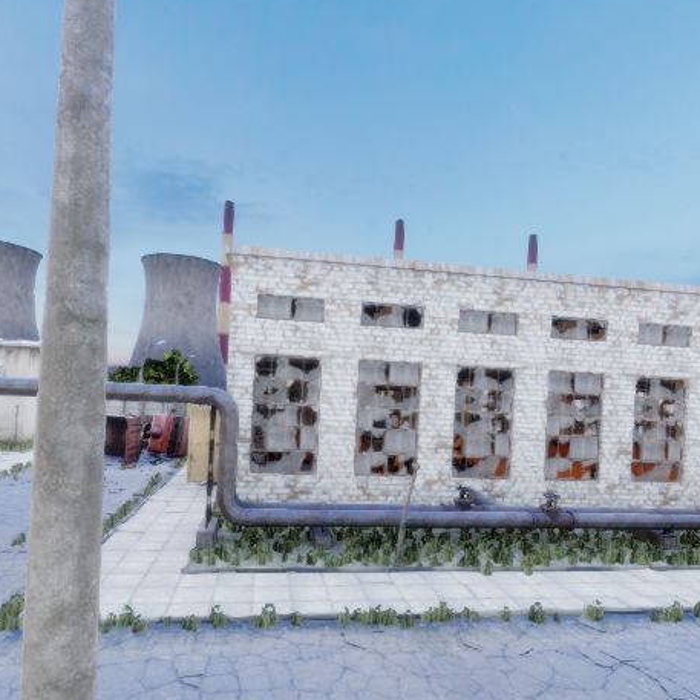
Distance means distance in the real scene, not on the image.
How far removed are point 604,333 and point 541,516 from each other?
10.5m

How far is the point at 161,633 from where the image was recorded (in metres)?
9.97

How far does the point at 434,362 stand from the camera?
72.7 feet

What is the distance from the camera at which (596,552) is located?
17.0 m

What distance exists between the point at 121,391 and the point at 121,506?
7738 mm

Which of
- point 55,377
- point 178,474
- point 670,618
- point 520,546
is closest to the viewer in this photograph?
point 55,377

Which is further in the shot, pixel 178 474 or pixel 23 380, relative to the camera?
pixel 178 474

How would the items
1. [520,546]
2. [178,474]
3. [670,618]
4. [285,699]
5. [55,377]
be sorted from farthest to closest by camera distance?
[178,474], [520,546], [670,618], [285,699], [55,377]

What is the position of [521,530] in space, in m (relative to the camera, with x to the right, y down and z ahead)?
(6.57, 7.00, 18.43)

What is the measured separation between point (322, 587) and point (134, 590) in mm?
4959

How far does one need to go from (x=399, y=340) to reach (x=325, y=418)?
15.6ft

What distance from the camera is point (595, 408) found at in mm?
65111

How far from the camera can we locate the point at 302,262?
21492 mm

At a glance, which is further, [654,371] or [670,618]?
[654,371]

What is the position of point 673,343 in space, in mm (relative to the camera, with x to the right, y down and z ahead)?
(26960, -281, 42034)

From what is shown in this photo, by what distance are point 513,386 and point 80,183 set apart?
22181 mm

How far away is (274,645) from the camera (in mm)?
9743

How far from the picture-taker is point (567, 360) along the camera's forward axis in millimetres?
23307

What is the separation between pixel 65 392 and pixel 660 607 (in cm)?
1540

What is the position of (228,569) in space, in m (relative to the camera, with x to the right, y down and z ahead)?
(-3.55, 6.45, 13.71)

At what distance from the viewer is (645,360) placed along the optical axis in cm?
2401

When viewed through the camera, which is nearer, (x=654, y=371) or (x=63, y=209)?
(x=63, y=209)

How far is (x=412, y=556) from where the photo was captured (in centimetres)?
1546
